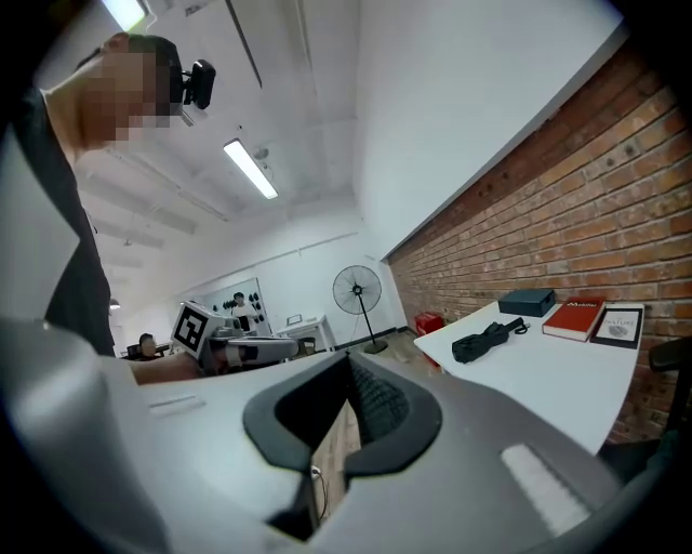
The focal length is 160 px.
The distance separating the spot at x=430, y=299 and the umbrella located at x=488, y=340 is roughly 4.6 ft.
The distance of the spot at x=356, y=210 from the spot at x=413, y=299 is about 6.9 ft.
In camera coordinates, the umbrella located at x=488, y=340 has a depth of 1.5 ft.
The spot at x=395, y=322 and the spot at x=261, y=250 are 10.4 ft apart.
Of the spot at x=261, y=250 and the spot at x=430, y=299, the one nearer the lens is the spot at x=430, y=299.
